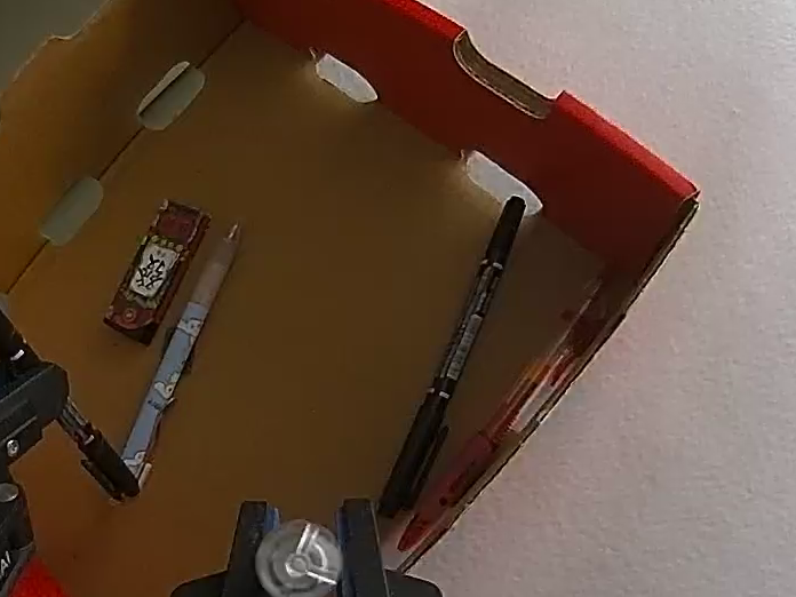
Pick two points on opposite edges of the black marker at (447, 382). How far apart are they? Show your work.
Real span: about 13.3 cm
Endpoints: (392, 514), (524, 204)
Span in pixels = sqrt((524 - 392)^2 + (514 - 204)^2) = 337 px
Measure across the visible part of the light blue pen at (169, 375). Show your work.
Real span: about 11.1 cm
Endpoints: (131, 471), (226, 235)
Span in pixels = sqrt((226 - 131)^2 + (471 - 235)^2) = 254 px
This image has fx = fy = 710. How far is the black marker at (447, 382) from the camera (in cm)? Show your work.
Depth = focal length * real span / span in pixels = 710 * 13.3 / 337 = 28.0 cm
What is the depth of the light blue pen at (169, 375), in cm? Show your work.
Depth = focal length * real span / span in pixels = 710 * 11.1 / 254 = 31.0 cm
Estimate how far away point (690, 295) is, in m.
0.256
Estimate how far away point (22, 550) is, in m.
0.144
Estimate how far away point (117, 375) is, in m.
0.314
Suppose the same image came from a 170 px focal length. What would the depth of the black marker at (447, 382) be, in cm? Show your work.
Depth = focal length * real span / span in pixels = 170 * 13.3 / 337 = 6.7 cm
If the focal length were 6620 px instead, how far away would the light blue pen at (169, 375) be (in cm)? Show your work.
Depth = focal length * real span / span in pixels = 6620 * 11.1 / 254 = 289.3 cm
